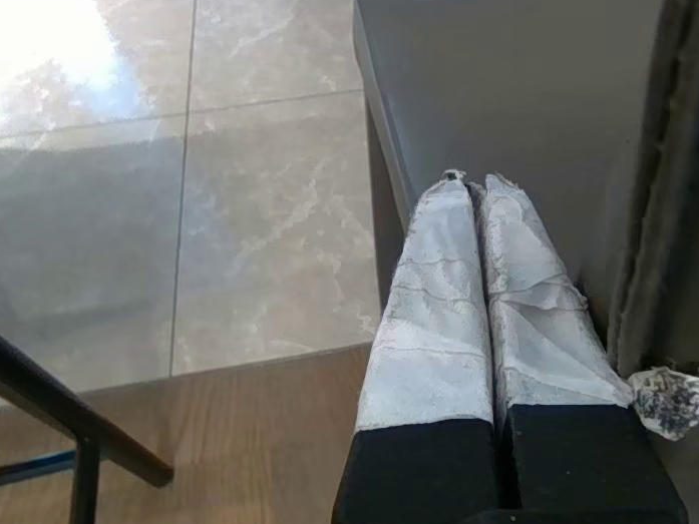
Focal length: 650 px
**Question:** Of the spot at pixel [93, 290] and the spot at pixel [143, 430], which sits deeper in the scene?
**Answer:** The spot at pixel [93, 290]

**Question:** If I'm looking through this camera, how far away is the spot at pixel [402, 117]?
**Answer:** 35.4 cm

**Question:** Depth of the spot at pixel [193, 443] from the viewer?
**Answer:** 88.7 cm

**Question:** From the viewpoint of this shot, is the spot at pixel [274, 21] under 82 cm away? Answer yes or no.
**Answer:** No

**Question:** The spot at pixel [432, 147] vs the spot at pixel [307, 43], which is nearer the lens?
**Answer:** The spot at pixel [432, 147]

**Question:** Give an estimate of the distance between the spot at pixel [274, 21] and the spot at pixel [93, 290].
**Answer:** 81.9 cm

